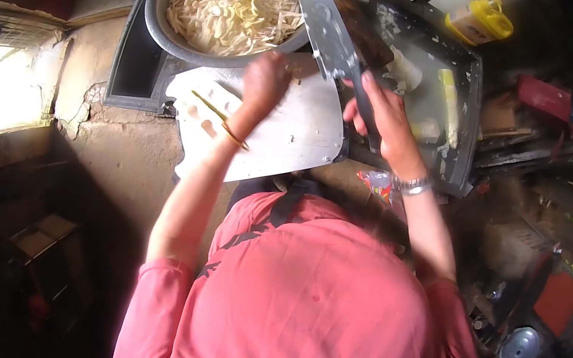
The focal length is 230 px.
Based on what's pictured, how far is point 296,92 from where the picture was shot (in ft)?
1.615

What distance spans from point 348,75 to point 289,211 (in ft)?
0.736

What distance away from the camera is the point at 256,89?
1.045 feet

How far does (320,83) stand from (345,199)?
1.045 meters

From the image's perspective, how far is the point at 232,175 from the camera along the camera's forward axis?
489mm

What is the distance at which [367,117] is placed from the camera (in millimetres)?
307

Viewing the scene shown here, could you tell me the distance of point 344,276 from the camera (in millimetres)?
199

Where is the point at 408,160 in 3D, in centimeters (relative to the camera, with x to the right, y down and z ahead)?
(16.7, -2.7, 28.4)

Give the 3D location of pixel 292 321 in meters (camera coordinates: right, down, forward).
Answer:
(0.007, 0.112, 0.157)

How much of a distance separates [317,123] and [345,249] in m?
0.334

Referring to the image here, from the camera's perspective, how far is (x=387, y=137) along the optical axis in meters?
0.293

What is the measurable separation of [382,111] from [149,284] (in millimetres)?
354

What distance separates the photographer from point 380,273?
0.198 meters

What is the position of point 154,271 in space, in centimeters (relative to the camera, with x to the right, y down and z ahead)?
(-14.9, 10.4, 21.7)

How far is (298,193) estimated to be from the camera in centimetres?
41.0

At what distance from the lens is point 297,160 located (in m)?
0.507
